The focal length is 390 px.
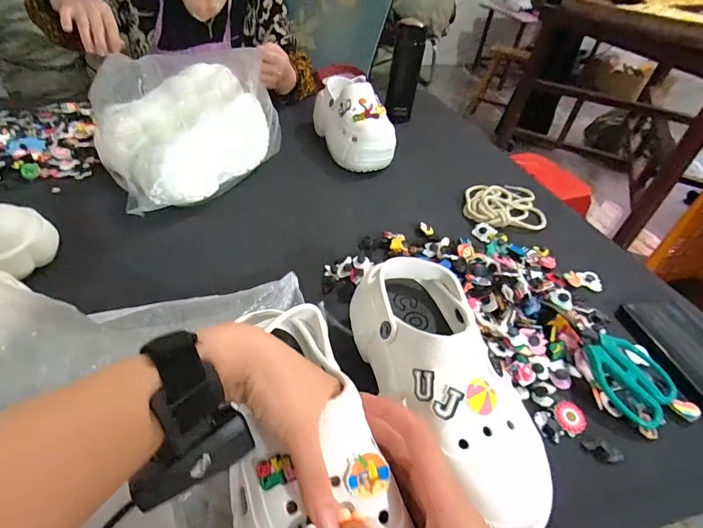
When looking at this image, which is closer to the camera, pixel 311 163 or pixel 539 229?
pixel 539 229

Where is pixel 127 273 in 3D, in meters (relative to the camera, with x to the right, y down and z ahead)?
(-0.283, 0.011, 0.476)

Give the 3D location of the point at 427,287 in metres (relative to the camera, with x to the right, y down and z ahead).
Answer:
(0.078, 0.024, 0.420)

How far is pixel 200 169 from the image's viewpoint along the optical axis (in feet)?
1.85

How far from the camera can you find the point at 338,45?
56.48 inches

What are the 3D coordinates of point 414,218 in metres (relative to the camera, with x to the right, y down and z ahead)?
(0.098, -0.072, 0.630)

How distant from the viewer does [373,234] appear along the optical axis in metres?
0.58

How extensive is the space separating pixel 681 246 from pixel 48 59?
3.16m

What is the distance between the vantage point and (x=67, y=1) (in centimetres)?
64.1

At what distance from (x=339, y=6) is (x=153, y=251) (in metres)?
1.24

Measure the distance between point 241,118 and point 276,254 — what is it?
239mm

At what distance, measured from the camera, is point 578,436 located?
1.272 ft

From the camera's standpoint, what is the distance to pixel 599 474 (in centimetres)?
37.1

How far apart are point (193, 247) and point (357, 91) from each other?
411mm

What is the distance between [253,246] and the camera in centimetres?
55.4

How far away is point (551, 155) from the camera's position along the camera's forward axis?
2.44 meters

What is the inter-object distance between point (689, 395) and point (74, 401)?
1.762 feet

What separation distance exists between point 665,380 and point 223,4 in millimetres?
1136

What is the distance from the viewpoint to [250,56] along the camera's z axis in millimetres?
715

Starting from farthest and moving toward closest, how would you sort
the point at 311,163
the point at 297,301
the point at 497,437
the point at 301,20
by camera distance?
the point at 301,20
the point at 311,163
the point at 297,301
the point at 497,437

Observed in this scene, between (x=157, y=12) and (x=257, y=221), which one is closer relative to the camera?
(x=257, y=221)

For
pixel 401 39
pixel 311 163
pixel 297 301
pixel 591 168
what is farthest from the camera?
pixel 591 168

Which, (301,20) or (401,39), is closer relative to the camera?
(401,39)
